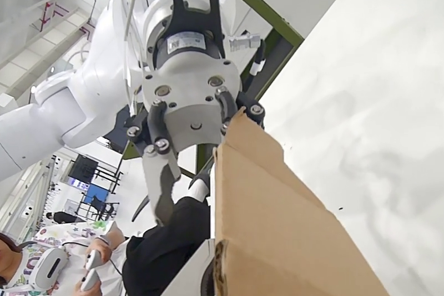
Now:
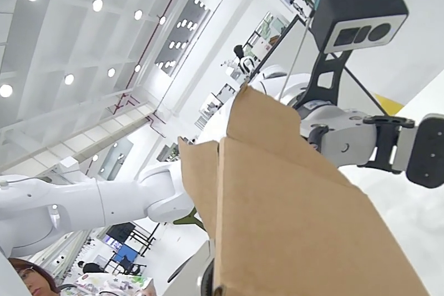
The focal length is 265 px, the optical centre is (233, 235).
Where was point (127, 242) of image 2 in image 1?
[94, 182]
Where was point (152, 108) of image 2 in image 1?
[85, 15]
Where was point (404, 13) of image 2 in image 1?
out of view
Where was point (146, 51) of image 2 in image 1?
out of view
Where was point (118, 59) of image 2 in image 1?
out of view
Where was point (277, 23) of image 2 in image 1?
out of view
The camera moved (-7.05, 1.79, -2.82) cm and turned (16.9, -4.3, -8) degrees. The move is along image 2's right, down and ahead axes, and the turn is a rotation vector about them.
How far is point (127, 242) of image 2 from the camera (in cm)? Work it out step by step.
In image 1: (94, 182)
Lens distortion: small
Without the rotation = (94, 182) rotated by (-16.9, 4.3, 8) degrees = (124, 245)
Parallax in x = 124 - 127 = -3 px, too small to triangulate
Depth by eye ≈ 566.6 cm
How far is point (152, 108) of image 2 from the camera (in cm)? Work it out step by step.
In image 1: (85, 15)
Lens distortion: too large to triangulate
Depth by eye ≈ 653.6 cm
